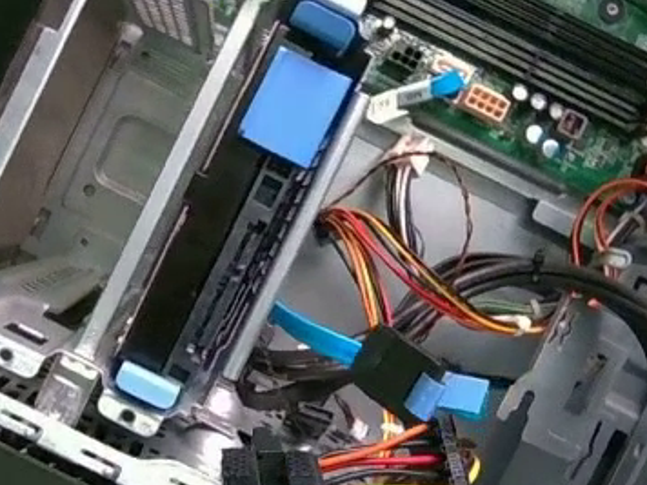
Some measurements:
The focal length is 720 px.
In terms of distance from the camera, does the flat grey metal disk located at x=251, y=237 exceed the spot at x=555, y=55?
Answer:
No
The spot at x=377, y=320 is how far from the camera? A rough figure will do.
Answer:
~11 in
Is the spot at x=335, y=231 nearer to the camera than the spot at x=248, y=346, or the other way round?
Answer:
The spot at x=248, y=346
